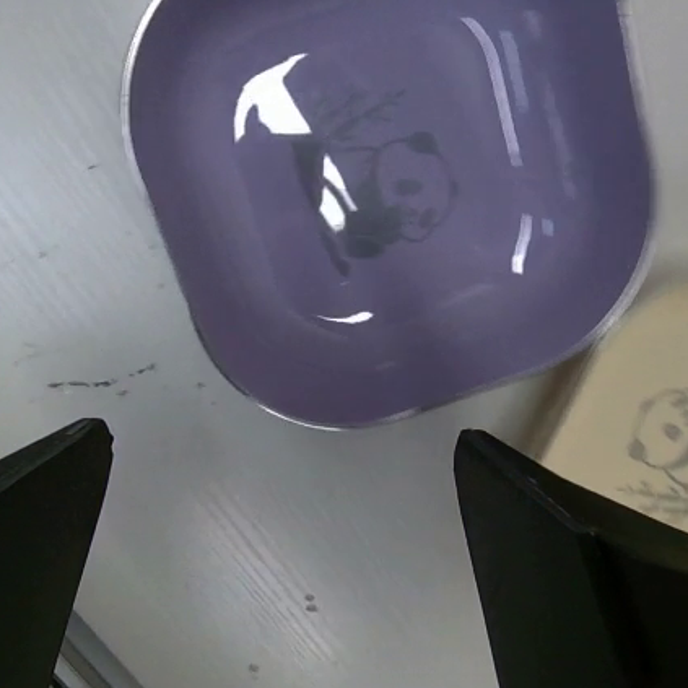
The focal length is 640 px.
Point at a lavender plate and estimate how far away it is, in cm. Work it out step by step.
Location: (392, 161)
Opposite edges: (150, 199), (651, 199)
Apparent span = 651 - 150 = 501 px
Real span ~ 15.0 cm
Distance = focal length * real span / apparent span = 640 * 15.0 / 501 = 19.2 cm
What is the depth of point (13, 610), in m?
0.104
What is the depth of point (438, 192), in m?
0.216
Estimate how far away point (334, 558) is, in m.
0.255
